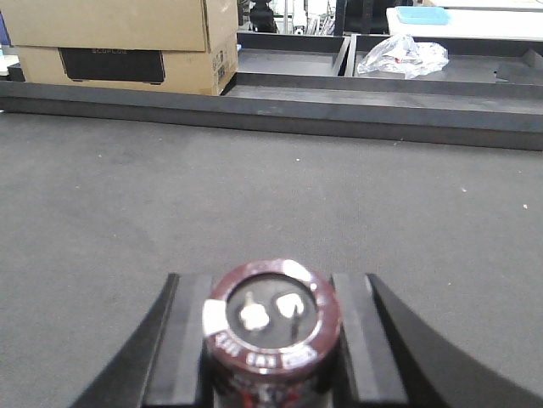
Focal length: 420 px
Distance from camera to the low dark rail at column 280, row 105 minus distance to point column 524, row 342: what is it? Answer in a sentence. -> The additional distance from the camera to the low dark rail at column 280, row 105, beyond point column 524, row 342, is 40 cm.
What's the distance from my viewpoint to the cardboard box at column 120, row 38? Answer in a sentence. -> From where the picture was taken, the cardboard box at column 120, row 38 is about 87 cm away.
Determine the additional camera distance of the light blue tray at column 422, row 15 over the dark grey felt-like mat at column 271, row 195. Answer in a sentence. -> Seen from the camera, the light blue tray at column 422, row 15 lies further off than the dark grey felt-like mat at column 271, row 195 by about 138 cm.
